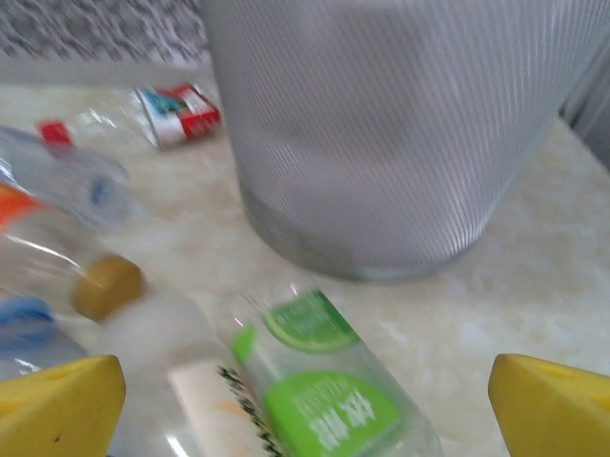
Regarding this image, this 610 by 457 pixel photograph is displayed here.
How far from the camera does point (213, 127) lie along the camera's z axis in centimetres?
37.7

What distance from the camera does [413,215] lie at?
0.222 metres

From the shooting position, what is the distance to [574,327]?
24.5cm

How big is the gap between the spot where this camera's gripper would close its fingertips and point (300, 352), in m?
0.078

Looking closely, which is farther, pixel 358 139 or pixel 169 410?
pixel 358 139

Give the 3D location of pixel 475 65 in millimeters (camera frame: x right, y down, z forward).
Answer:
(67, -66, 147)

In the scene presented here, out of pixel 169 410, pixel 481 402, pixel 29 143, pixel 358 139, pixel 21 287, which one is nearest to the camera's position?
pixel 169 410

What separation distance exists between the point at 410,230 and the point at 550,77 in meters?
0.107

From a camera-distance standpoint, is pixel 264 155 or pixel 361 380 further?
pixel 264 155

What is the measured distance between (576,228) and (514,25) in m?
0.245

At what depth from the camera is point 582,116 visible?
44.2cm

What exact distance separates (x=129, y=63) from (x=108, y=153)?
0.501 ft

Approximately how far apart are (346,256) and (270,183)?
0.071 m

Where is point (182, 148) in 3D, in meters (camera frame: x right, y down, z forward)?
(-0.122, -0.084, 0.372)

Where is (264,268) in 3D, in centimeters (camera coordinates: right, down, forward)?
(-3.0, 2.6, 27.3)

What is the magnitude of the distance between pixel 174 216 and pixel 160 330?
0.141 meters

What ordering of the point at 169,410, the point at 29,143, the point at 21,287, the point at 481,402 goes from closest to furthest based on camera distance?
the point at 169,410, the point at 481,402, the point at 21,287, the point at 29,143

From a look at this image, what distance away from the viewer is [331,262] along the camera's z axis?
262mm

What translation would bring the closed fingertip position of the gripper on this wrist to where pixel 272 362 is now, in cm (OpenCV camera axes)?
(-1.5, 2.3, 7.5)

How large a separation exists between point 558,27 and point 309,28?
0.090m

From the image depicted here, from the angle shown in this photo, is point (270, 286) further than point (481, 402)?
Yes

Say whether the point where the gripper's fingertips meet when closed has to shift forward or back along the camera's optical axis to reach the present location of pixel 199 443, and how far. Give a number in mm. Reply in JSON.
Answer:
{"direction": "forward", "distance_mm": 54}

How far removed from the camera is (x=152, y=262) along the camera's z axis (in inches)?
10.76

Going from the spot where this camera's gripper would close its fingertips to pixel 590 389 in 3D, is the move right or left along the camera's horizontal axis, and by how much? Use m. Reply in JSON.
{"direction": "right", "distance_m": 0.054}

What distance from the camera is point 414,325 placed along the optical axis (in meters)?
0.243

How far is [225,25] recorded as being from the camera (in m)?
0.180

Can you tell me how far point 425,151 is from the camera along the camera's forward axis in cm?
18.6
